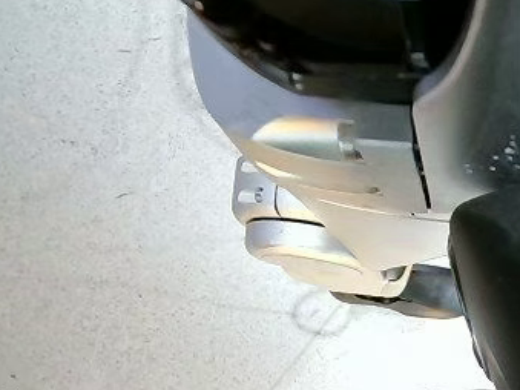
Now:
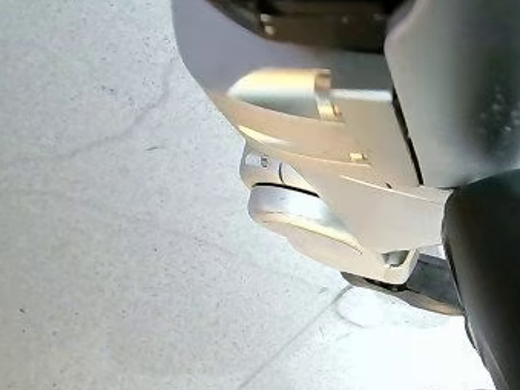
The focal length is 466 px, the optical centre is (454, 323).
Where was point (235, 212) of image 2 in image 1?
[216, 248]
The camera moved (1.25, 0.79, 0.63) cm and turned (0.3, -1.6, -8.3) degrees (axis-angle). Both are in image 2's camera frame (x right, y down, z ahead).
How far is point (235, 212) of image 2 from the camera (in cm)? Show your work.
Same point in image 1: (216, 248)
Lens distortion: small
With the camera's turn undone = (216, 248) rotated by (-0.3, 1.6, 8.3) degrees = (245, 219)
Parallax in x = 245 − 235 = 10 px
Pixels from centre = 245 − 454 = -209 px
Depth = (focal length × move right − pixels from centre × move ahead) ÷ parallax = (466 × 1.25 − (-209) × 0.63) ÷ 10 = (582.5 − (-131.67)) ÷ 10 = 714.17 ÷ 10 = 71.4 cm
